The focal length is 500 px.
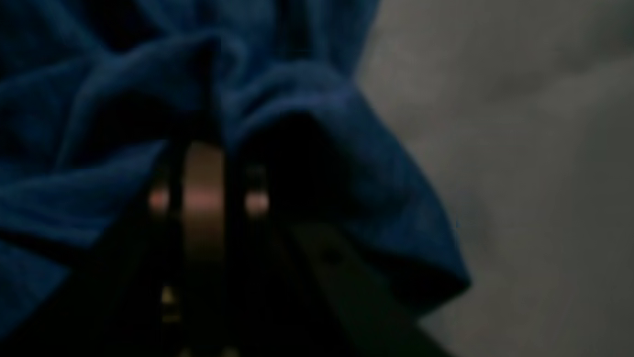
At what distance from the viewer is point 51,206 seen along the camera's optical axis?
0.11m

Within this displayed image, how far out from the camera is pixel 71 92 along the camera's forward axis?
112mm

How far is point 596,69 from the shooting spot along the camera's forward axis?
0.489 ft

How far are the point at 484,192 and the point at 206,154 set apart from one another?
77 millimetres

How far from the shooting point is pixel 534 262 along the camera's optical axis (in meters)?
0.14

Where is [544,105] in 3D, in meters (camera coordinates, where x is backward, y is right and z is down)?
(-0.146, 0.057, -0.019)

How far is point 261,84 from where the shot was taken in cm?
10.7

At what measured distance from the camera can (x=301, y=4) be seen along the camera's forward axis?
0.12m

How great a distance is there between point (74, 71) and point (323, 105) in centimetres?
5.9

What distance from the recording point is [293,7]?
0.12 metres

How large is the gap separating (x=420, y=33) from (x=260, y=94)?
0.06m

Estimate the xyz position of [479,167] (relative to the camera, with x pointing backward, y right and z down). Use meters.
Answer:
(-0.141, 0.041, -0.002)

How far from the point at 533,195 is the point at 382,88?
48mm

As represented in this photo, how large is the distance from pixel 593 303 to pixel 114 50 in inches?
5.38

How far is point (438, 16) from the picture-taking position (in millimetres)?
144

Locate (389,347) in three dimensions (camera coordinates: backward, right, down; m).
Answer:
(-0.064, 0.009, 0.021)

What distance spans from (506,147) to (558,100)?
0.060 feet

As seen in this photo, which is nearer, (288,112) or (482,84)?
(288,112)

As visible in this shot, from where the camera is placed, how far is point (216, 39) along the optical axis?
0.11m
